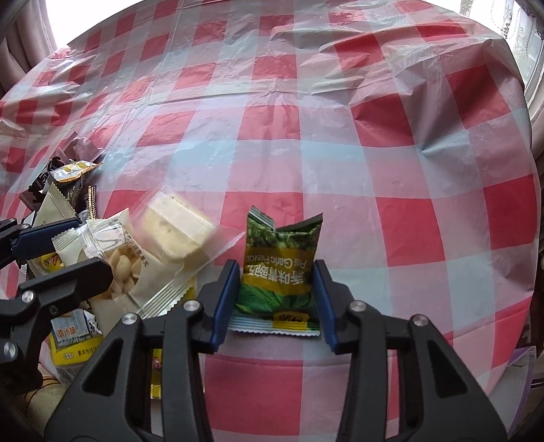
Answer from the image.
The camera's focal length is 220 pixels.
[INFO] the point at column 206, row 241 depth value: 116 millimeters
[INFO] farther object (the point at column 261, row 295 | the point at column 300, row 208): the point at column 300, row 208
[INFO] the point at column 291, row 215 distance from lens: 144 millimeters
[INFO] Euclidean distance the point at column 392, row 289 to the point at column 291, row 215: 84 millimeters
[INFO] range to the point at column 392, row 289: 118 millimeters
